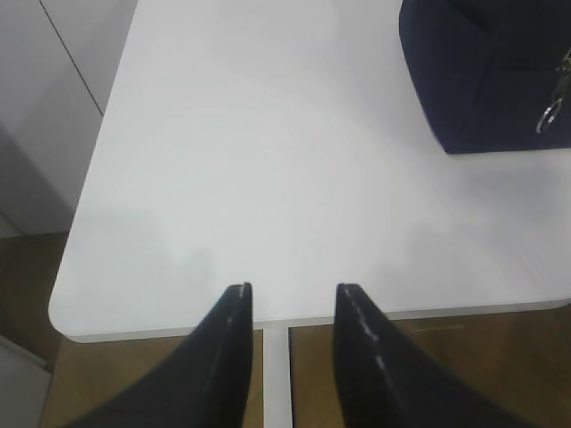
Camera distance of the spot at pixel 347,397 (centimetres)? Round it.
10 centimetres

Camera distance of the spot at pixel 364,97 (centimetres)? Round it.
48 centimetres

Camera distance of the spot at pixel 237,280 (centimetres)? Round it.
37 centimetres

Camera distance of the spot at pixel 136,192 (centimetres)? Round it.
43 centimetres

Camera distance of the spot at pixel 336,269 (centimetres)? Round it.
37 centimetres

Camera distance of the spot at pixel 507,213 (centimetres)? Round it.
38 centimetres

